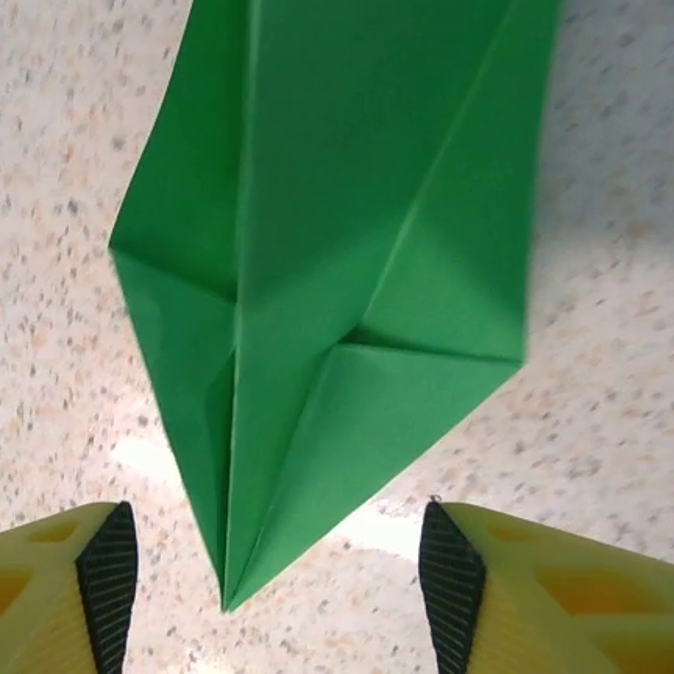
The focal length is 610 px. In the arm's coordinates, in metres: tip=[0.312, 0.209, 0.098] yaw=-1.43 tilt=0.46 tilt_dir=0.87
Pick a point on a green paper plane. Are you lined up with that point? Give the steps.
Green paper plane: at (345, 237)
Spot straight below the gripper: (365, 400)
Offset right in the picture ≈ -0.004 m
Offset up in the picture ≈ 0.044 m
Picture right, in the arm's axes = (cos(yaw), sin(yaw)) = (cos(-1.43), sin(-1.43)) = (0.140, -0.990)
Picture up, in the arm's axes = (-sin(yaw), cos(yaw)) = (0.990, 0.140)
Move = offset right × picture right + offset up × picture up = -0.004 × (0.140, -0.990) + 0.044 × (0.990, 0.140) = (0.043, 0.010) m
Goal = tip + move = (0.312, 0.209) + (0.043, 0.010) = (0.355, 0.219) m
Distance to move = √(0.043² + 0.010²) = 0.044 m
Lined up (within 0.02 m)? 0.044 ≥ 0.02, so no
